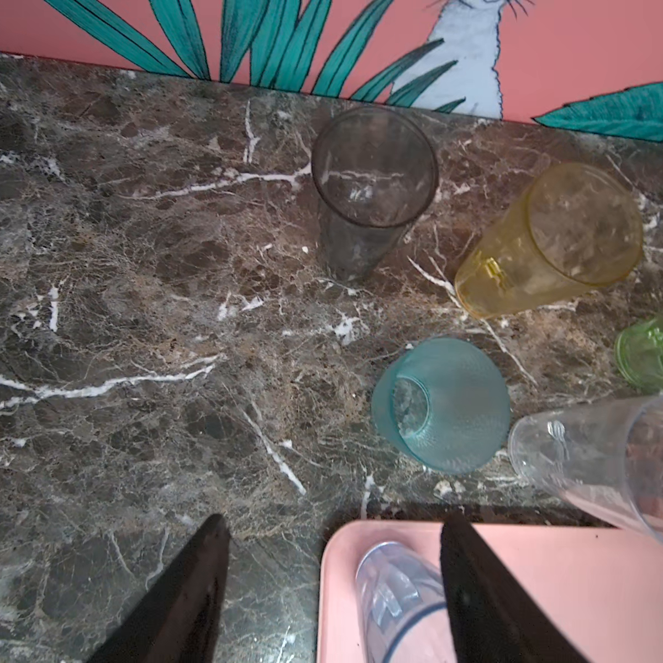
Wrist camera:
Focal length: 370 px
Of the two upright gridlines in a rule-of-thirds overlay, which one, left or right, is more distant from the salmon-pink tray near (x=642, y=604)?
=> left
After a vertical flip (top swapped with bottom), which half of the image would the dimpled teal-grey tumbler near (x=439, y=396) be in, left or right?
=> right
